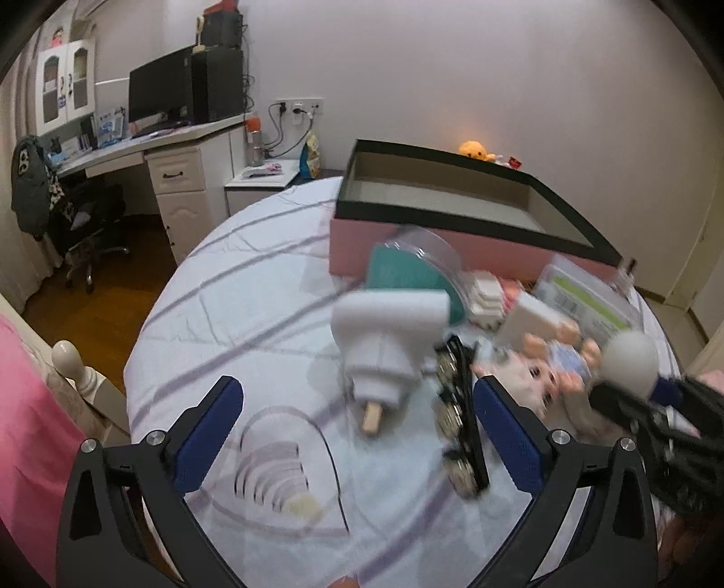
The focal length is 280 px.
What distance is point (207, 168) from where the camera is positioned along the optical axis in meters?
0.923

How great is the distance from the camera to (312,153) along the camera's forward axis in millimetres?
1172

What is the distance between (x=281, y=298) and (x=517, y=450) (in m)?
0.160

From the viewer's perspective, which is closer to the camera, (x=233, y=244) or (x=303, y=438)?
(x=303, y=438)

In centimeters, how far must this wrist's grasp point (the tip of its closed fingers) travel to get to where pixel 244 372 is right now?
6.0

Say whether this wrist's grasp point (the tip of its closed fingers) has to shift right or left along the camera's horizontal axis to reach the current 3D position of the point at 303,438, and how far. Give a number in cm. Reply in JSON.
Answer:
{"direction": "left", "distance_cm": 2.4}

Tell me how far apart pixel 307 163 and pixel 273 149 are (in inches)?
11.96

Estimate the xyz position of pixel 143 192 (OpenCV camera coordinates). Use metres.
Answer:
(-1.571, -0.778, 1.518)

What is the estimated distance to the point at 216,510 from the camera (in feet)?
0.269

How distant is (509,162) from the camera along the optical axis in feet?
3.928

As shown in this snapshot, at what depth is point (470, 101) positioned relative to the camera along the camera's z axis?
1043 millimetres

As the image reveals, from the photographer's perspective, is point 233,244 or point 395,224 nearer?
point 395,224

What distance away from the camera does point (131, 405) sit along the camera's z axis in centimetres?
11.1

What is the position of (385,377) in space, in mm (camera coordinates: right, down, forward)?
(13, 35, 117)

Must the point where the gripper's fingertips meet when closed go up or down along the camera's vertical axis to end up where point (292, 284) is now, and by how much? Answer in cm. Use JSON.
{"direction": "up", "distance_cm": 4.4}

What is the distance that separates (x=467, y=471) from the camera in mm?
103

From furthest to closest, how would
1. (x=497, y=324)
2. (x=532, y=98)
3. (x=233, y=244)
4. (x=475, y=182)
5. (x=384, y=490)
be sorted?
(x=532, y=98) > (x=475, y=182) > (x=233, y=244) > (x=497, y=324) > (x=384, y=490)

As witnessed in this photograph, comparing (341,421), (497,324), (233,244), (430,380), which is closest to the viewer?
(341,421)

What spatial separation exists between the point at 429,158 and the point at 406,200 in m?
0.098

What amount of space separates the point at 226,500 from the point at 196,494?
0.052 ft

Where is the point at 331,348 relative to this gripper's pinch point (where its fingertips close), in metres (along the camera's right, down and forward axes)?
(-0.013, -0.006, 0.026)

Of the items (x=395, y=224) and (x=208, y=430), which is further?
(x=395, y=224)

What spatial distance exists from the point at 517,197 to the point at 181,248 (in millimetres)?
1355

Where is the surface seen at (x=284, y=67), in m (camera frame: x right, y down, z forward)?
(-0.355, -1.154, 1.006)

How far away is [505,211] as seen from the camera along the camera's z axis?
13.54 inches

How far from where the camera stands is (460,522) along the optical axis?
0.086 metres

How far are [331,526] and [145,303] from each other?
1.453 meters
